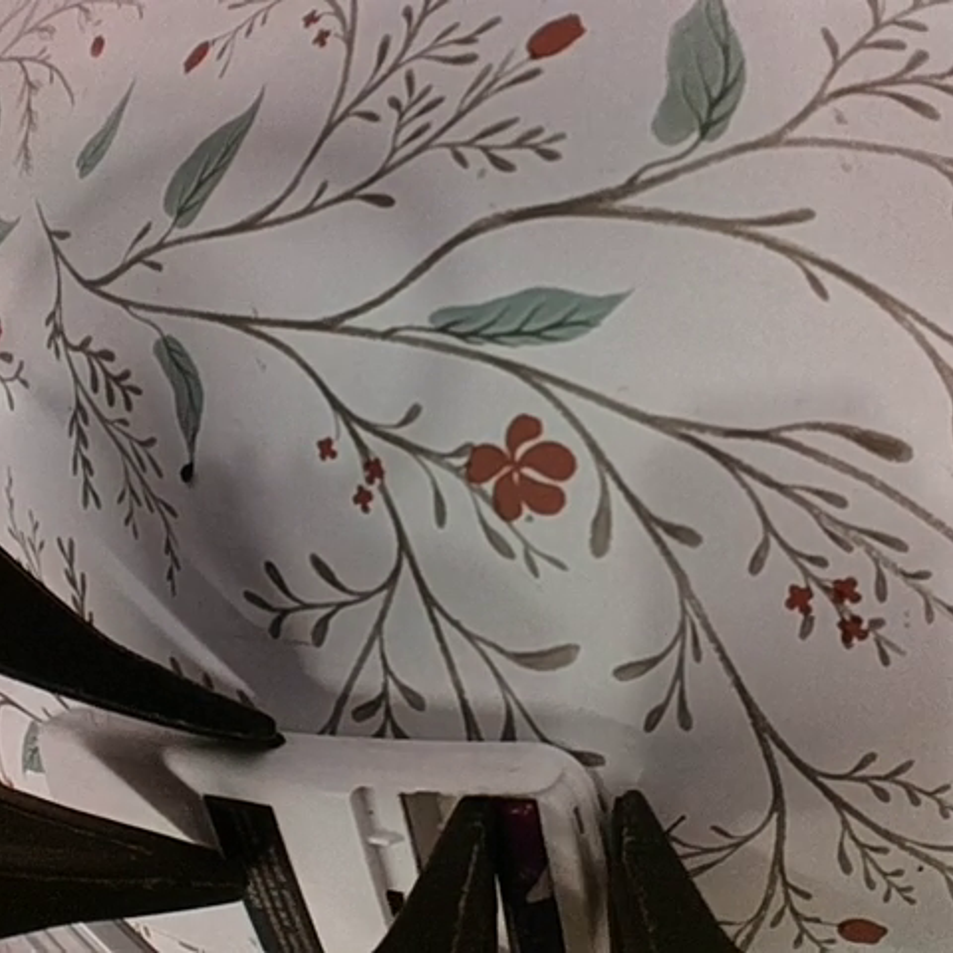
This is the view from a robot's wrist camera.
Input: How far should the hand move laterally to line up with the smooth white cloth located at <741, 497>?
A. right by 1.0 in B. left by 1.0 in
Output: A
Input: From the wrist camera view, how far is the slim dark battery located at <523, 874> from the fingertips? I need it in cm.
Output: 1.1 cm
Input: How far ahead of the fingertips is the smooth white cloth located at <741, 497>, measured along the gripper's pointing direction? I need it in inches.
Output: 0.6 in
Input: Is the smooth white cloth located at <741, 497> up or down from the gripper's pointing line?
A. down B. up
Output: B
